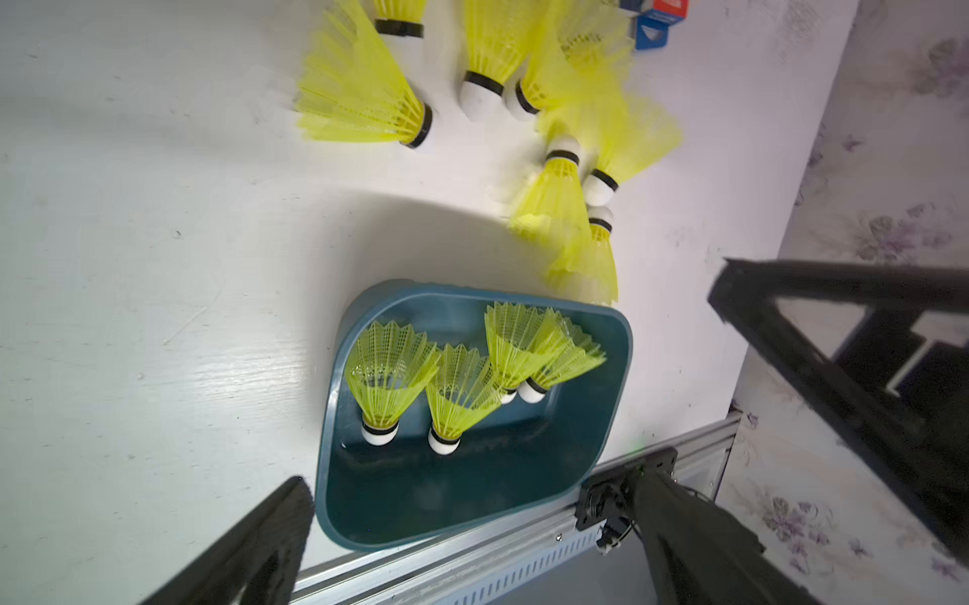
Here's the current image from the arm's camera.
teleop check: sideways distance from claw to the corner shuttlecock seen at (526, 339)? Give it in cm.
3.7 centimeters right

Give the along-axis distance from the fingertip plane to the corner shuttlecock seen at (526, 339). Give it in cm.
16.0 centimeters

